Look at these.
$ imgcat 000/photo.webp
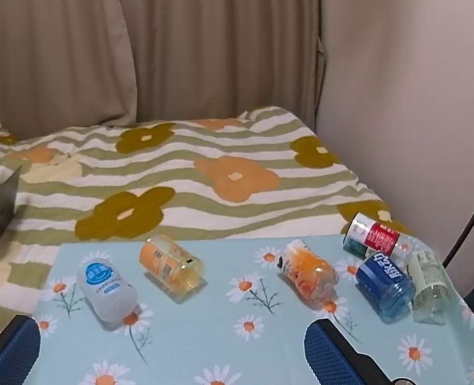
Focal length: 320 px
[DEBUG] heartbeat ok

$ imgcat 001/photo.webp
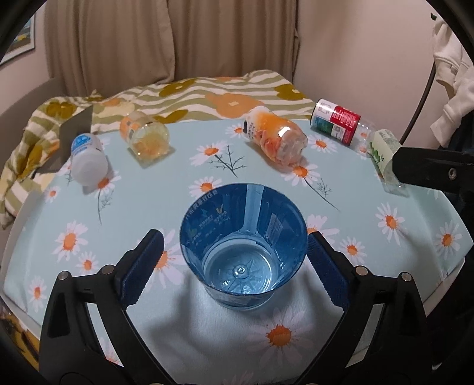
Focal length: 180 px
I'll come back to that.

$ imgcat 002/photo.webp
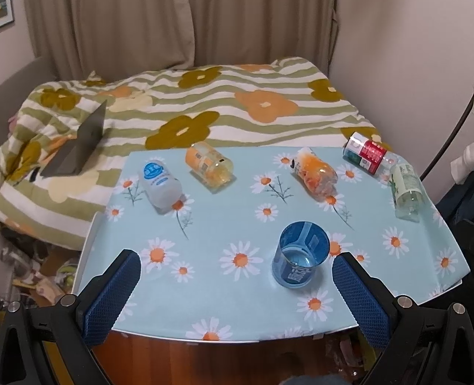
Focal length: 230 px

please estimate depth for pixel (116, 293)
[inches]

3.2 inches.

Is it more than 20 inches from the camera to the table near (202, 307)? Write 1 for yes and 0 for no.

0

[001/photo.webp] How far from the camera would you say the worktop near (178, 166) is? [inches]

9.7 inches.

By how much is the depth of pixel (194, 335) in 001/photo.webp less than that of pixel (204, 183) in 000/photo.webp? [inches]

35.6 inches.

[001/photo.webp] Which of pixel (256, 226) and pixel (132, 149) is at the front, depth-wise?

Pixel (256, 226).

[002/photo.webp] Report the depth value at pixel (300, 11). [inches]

46.1 inches.

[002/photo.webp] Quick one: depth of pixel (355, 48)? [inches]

39.7 inches.

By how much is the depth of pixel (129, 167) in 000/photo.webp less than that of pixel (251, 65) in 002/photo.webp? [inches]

8.6 inches.

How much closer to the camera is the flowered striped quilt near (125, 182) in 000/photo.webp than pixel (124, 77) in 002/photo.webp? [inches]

14.3 inches.

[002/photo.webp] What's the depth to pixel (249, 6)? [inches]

43.9 inches.

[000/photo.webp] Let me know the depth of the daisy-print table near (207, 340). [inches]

14.6 inches.

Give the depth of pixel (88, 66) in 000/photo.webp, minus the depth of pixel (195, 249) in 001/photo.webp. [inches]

47.4 inches.

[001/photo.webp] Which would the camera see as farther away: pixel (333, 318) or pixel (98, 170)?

Pixel (98, 170).

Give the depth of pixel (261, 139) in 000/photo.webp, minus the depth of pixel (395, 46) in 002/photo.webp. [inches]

27.1 inches.

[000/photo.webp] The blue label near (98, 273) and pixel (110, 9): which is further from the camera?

Pixel (110, 9).

